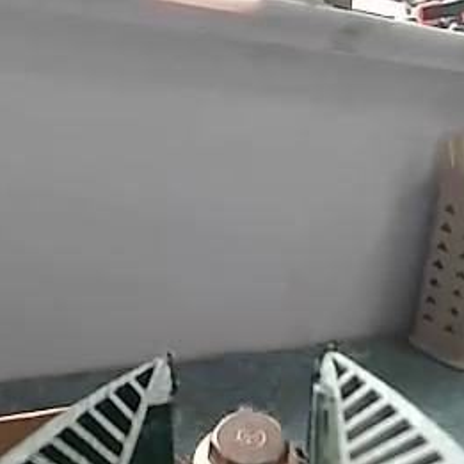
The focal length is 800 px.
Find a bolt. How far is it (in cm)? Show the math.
Pixel: (246, 445)
Endpoints: (208, 447), (287, 447)
Size in the image = 287 - 208 = 79 px
Physical size: about 1.5 cm
Depth = focal length * physical size / size in the image = 800 * 1.5 / 79 = 15.2 cm
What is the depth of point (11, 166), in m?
0.48
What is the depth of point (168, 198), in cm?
54.3
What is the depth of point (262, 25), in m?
0.51
